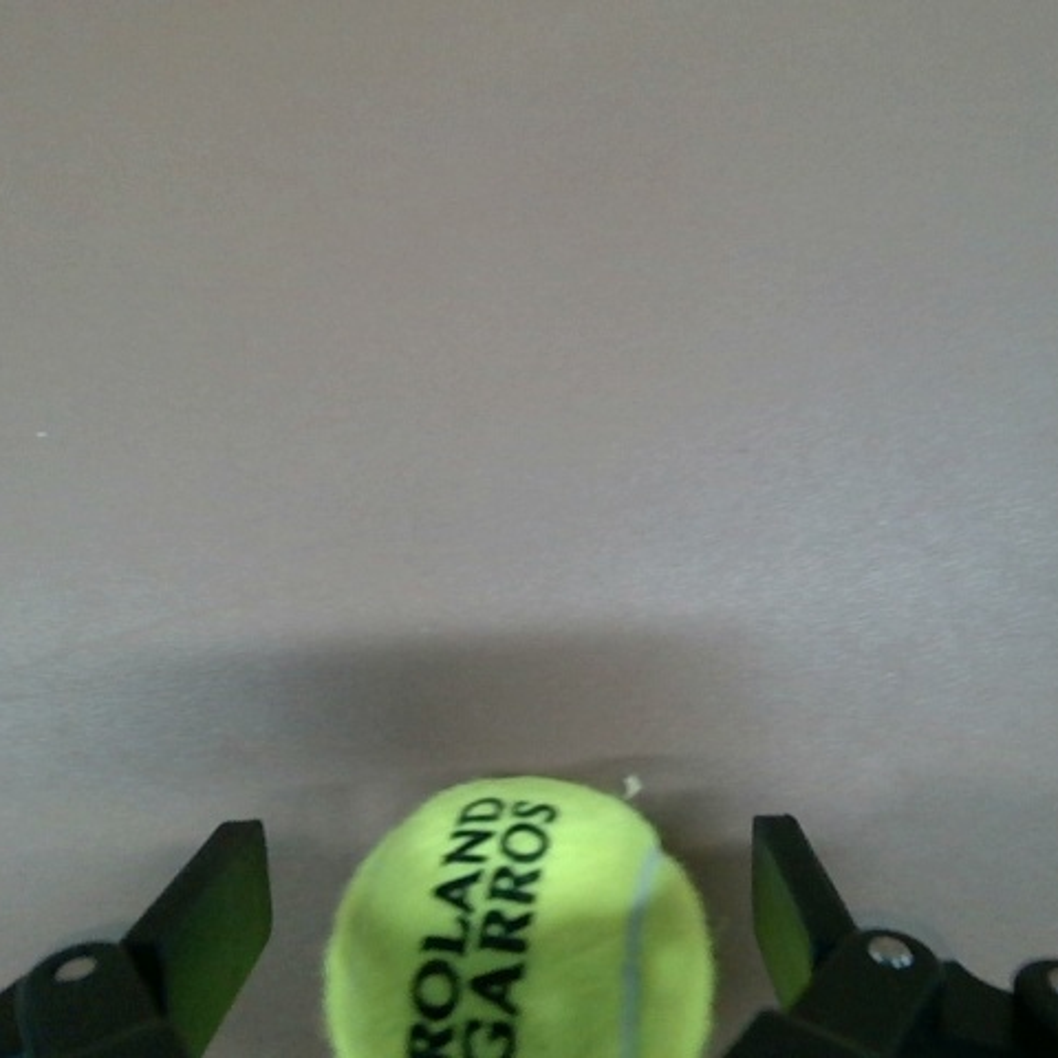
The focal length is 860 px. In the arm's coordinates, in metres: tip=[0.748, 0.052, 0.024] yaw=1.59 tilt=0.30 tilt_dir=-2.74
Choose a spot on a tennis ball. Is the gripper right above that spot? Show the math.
Tennis ball: at (521, 924)
Spot straight below the gripper: (511, 842)
Offset right in the picture ≈ 0.007 m
Offset up in the picture ≈ -0.007 m
Picture right, in the arm's axes = (cos(yaw), sin(yaw)) = (cos(1.59), sin(1.59)) = (-0.019, 1.000)
Picture up, in the arm's axes = (-sin(yaw), cos(yaw)) = (-1.000, -0.019)
Move = offset right · picture right + offset up · picture up = 0.007 · (-0.019, 1.000) + (-0.007) · (-1.000, -0.019) = (0.007, 0.007) m
Goal = tip + move = (0.748, 0.052) + (0.007, 0.007) = (0.755, 0.059) m
Distance to move = √(0.007² + 0.007²) = 0.010 m
Lined up (within 0.02 m)? 0.010 < 0.02, so yes
